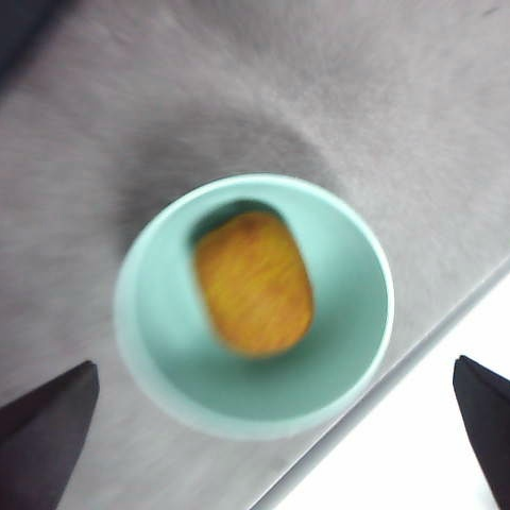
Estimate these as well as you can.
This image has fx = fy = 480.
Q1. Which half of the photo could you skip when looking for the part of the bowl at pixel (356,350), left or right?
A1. left

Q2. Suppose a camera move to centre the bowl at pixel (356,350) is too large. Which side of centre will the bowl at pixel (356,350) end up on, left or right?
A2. left

